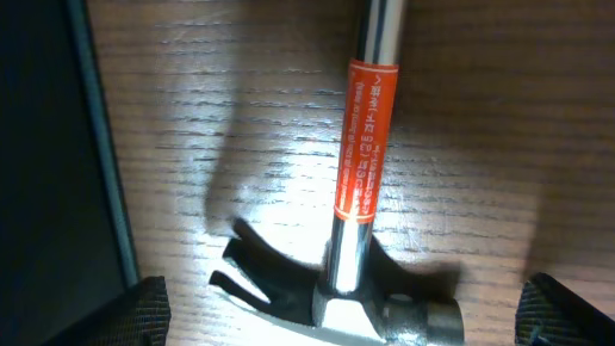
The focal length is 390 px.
Depth estimate for the hammer near (356, 181), please. A rough figure will do.

around 8 cm

Depth reading at the point at (31, 320)? A rough figure will do.

around 9 cm

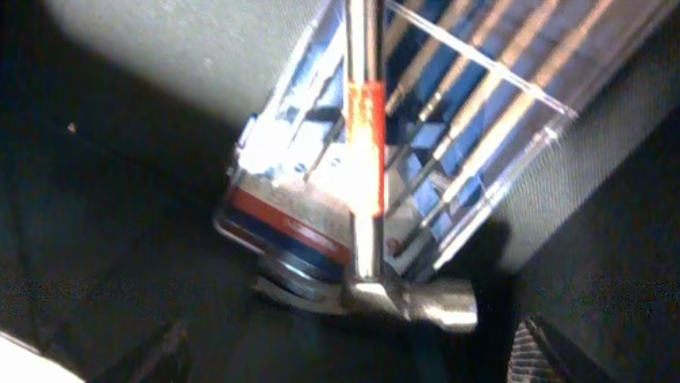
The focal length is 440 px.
Depth estimate for the point at (563, 209), please. A rough figure will do.

around 14 cm

Depth reading at the hammer near (365, 129)? A rough figure will do.

around 11 cm

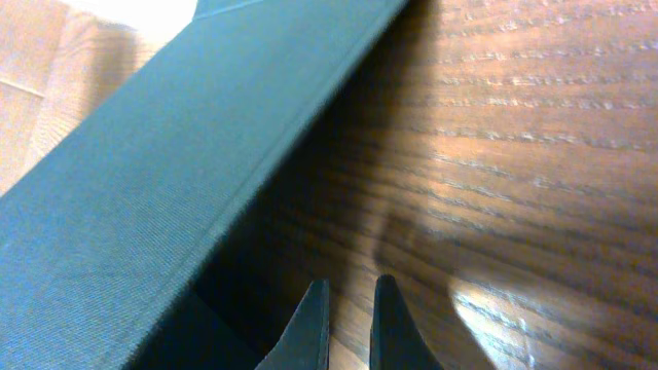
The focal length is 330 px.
Depth estimate for the teal wall near (154, 176), please. A rough figure will do.

around 11 cm

Depth reading at the point at (19, 134)? A rough figure will do.

around 72 cm

